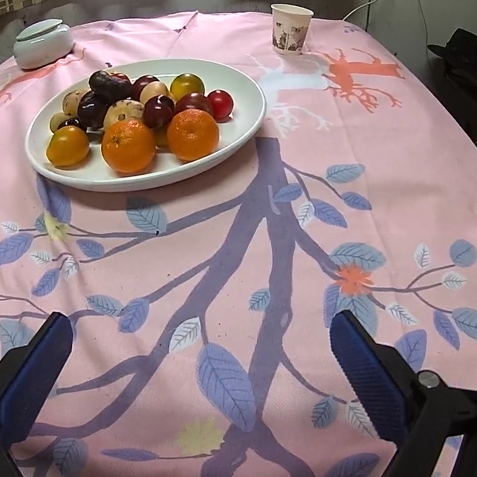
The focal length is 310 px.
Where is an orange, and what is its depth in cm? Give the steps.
Location: (191, 131)
Endpoints: (168, 142), (217, 125)
Span in pixels = sqrt((217 - 168)**2 + (142 - 125)**2) = 52 px
Actual span ~ 4.4 cm
Distance from the camera = focal length * actual span / span in pixels = 310 * 4.4 / 52 = 26.2 cm
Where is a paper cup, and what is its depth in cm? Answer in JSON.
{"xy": [290, 19], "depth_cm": 40.8}
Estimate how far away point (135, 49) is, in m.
0.510
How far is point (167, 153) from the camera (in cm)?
28.6
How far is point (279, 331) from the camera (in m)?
0.178
